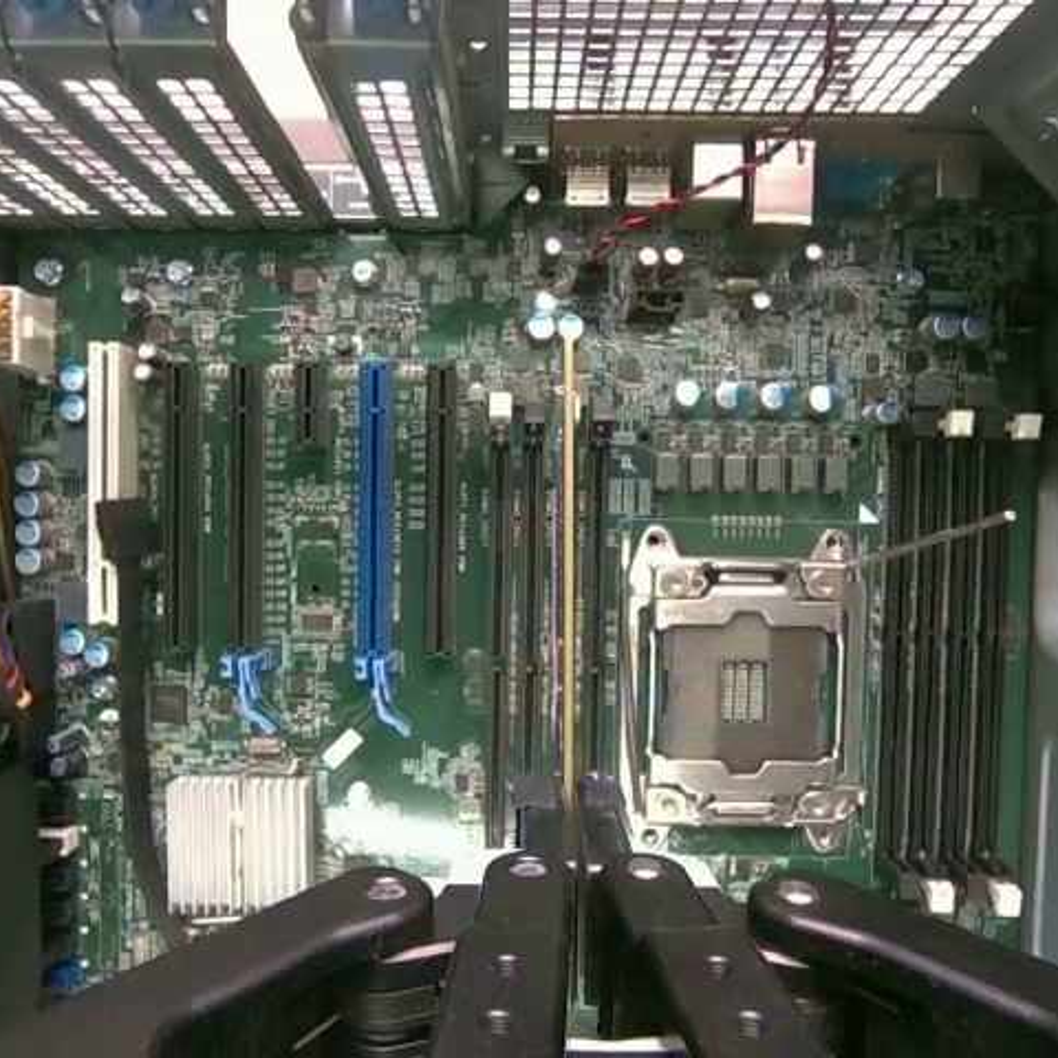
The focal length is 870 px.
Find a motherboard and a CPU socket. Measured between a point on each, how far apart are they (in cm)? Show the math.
Motherboard: pixel (516, 505), depth ≈ 27.3 cm
CPU socket: pixel (746, 649), depth ≈ 27.3 cm
Offset in the image plane ≈ 8.5 cm
Depth offset = 27.3 − 27.3 = 0.0 cm
Total distance = √(offset in the image plane² + depth offset²) = √(8.5² + 0.0²) = 8.5 cm
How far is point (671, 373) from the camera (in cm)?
27.3
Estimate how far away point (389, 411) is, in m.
0.268
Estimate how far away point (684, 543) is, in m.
0.274
